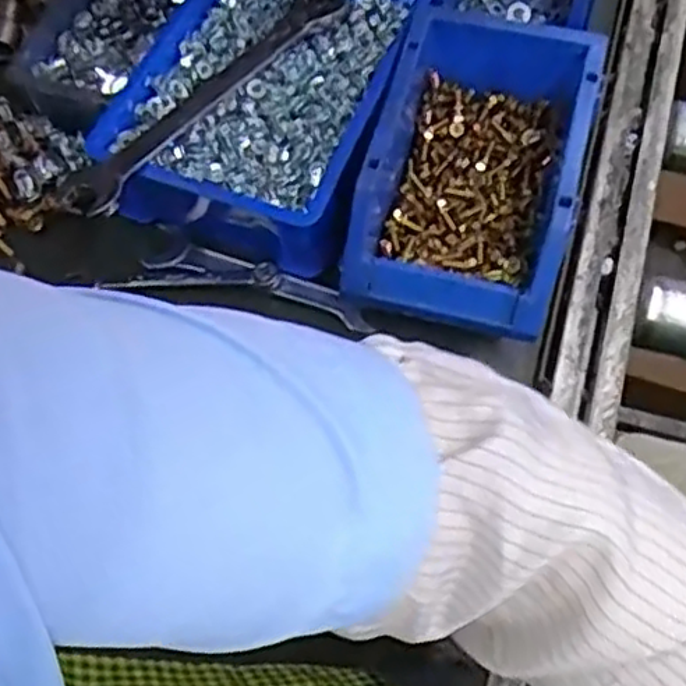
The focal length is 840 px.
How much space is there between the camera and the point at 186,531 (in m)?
0.207

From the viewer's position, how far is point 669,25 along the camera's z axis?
59.4cm

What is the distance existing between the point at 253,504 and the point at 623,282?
36.1 centimetres

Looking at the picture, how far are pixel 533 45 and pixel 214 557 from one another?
39.4cm

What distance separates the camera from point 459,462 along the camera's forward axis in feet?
0.799

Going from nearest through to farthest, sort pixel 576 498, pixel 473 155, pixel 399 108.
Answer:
pixel 576 498 < pixel 399 108 < pixel 473 155

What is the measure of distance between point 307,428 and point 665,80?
1.537ft

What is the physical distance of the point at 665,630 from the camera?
9.69 inches

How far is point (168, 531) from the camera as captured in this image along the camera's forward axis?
0.673ft

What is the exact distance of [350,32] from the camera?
52.0 centimetres

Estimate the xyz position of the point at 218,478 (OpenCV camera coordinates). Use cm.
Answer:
(-3.1, 3.4, 21.0)

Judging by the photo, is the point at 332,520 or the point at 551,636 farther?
the point at 551,636

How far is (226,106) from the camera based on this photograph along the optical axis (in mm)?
499

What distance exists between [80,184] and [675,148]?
392mm

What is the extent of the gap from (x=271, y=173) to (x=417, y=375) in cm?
26.0

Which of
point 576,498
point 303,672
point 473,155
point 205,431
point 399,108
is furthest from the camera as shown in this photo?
point 303,672

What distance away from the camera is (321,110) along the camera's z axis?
0.506 metres

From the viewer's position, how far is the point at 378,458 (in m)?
0.230

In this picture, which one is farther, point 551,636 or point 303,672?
point 303,672

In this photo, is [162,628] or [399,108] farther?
[399,108]

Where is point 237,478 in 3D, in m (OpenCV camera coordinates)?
(-0.026, 0.034, 0.212)

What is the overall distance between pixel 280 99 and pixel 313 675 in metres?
0.386

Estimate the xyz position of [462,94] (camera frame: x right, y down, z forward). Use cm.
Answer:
(7.4, -15.4, 52.3)
